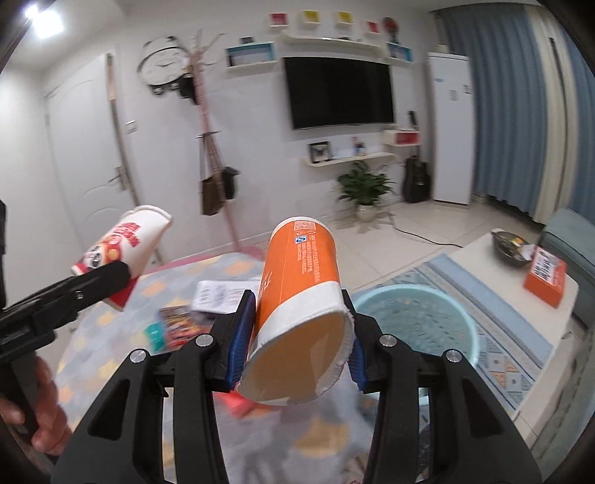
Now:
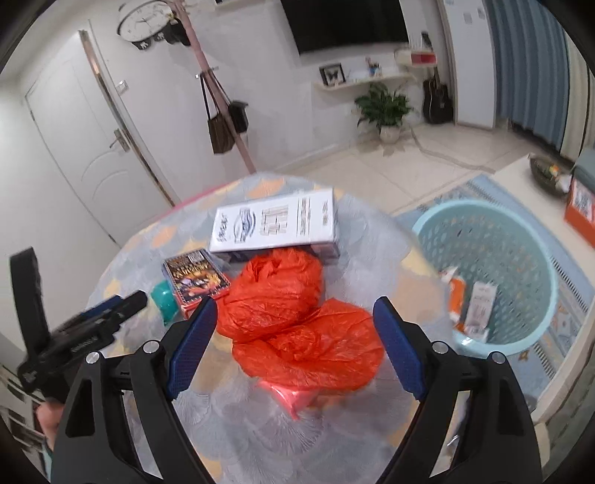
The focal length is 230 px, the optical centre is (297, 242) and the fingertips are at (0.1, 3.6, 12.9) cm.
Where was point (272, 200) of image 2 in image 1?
[243, 280]
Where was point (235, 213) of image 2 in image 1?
[214, 285]
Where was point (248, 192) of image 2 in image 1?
[225, 268]
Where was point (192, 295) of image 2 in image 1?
[179, 336]
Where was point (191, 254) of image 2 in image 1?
[178, 308]
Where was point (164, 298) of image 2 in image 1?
[153, 335]
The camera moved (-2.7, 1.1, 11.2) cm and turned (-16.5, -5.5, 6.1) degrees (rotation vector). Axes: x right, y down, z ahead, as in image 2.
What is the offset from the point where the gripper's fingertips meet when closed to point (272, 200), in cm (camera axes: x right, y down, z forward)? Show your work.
Same point in image 1: (243, 280)
Lens distortion: too large to triangulate
Depth ≈ 22.7 cm
Right of the camera = (x − centre x) × depth ÷ focal length = (272 − 297) × 22.7 ÷ 230 = -2.5 cm
Down from the camera = (y − centre y) × depth ÷ focal length = (200 − 242) × 22.7 ÷ 230 = -4.1 cm
From the fingertips = (right, down, depth) − fingertips = (-2.5, -4.1, 22.7) − (0.1, 3.6, 12.9) = (-2.6, -7.7, 9.8) cm
Between the fingers? no
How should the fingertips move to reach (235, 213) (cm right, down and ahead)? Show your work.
Same point in image 1: (214, 285)
Lens distortion: too large to triangulate
Depth ≈ 23.6 cm
Right of the camera ≈ -6.5 cm
Down from the camera ≈ -3.1 cm
From the fingertips = (right, down, depth) − fingertips = (-6.5, -3.1, 23.6) − (0.1, 3.6, 12.9) = (-6.6, -6.7, 10.7) cm
Between the fingers? no
